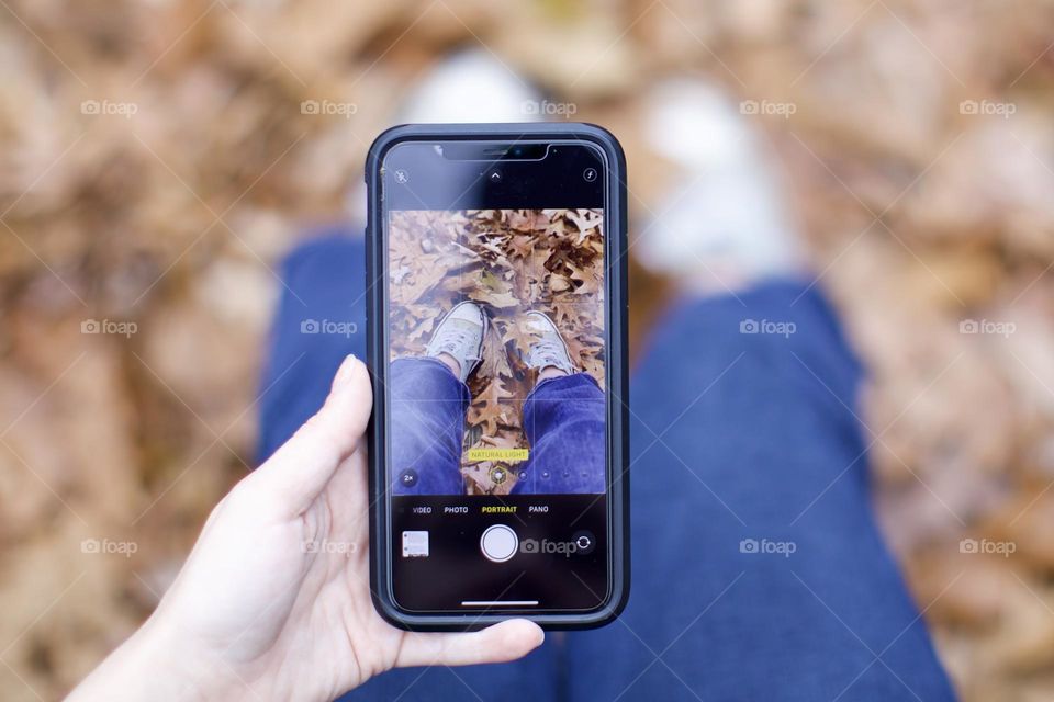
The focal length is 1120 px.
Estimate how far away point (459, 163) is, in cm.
35.2
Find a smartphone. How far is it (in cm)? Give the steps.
Position in the image: (497, 373)
Edge pixels: (497, 127), (497, 619)
Size in the image = 619 - 127 = 492 px
Real size: about 15.6 cm
Distance = focal length * real size / size in the image = 1120 * 15.6 / 492 = 35.5 cm
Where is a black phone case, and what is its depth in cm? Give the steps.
Position in the image: (616, 372)
Edge pixels: (493, 622), (506, 126)
Size in the image = sqrt((506 - 493)^2 + (622 - 126)^2) = 496 px
Real size: about 15.8 cm
Distance = focal length * real size / size in the image = 1120 * 15.8 / 496 = 35.7 cm
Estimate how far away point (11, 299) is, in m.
0.499
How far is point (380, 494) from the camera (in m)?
0.356
